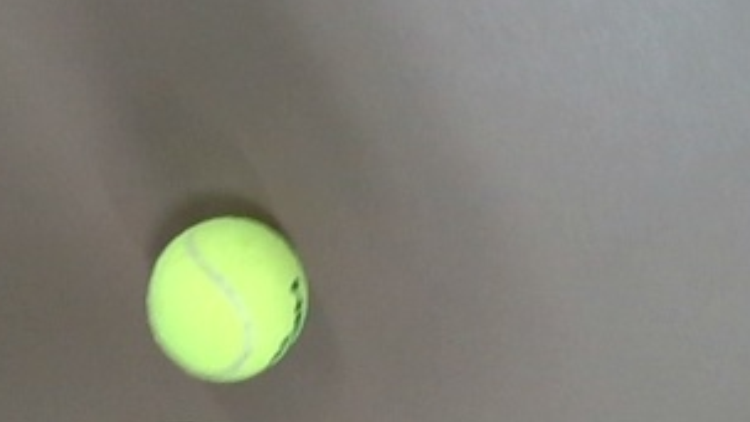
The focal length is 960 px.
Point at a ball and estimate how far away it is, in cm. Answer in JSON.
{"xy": [230, 292], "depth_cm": 35.8}
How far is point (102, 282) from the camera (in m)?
0.443
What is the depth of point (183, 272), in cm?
36.2
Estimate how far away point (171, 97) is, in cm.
41.7
